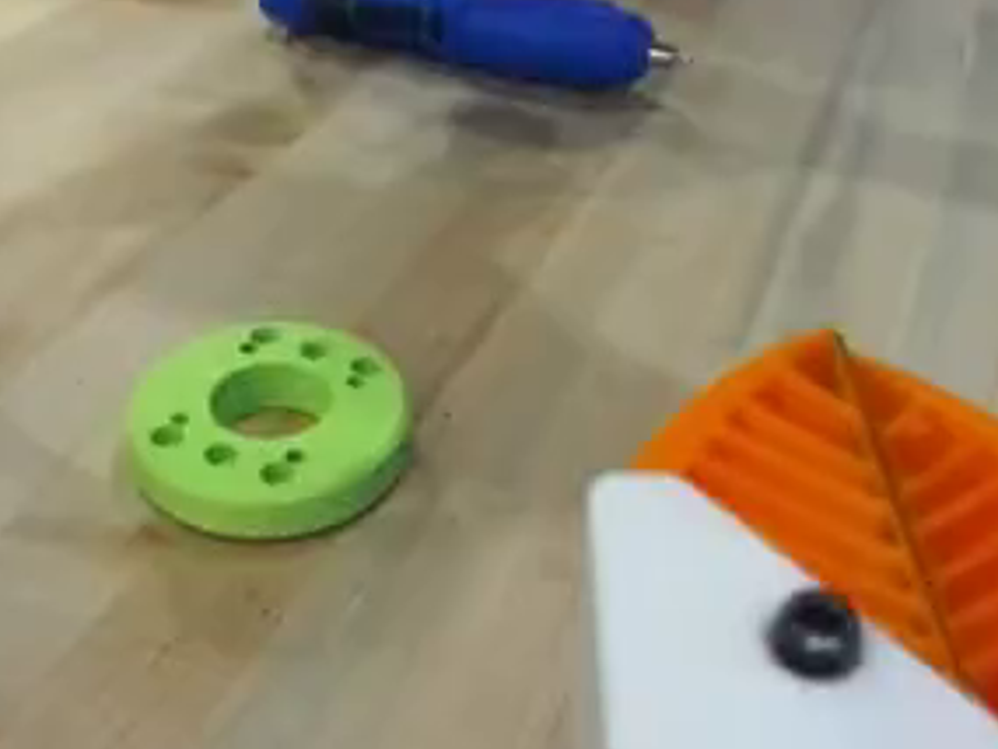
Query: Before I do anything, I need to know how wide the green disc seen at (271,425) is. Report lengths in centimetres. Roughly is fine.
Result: I'd put it at 9 cm.
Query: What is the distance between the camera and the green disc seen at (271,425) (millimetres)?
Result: 418 mm or so.
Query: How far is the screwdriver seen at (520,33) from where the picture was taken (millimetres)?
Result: It's roughly 624 mm from the lens.
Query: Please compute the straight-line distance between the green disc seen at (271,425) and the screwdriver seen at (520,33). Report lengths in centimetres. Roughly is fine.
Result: ~28 cm
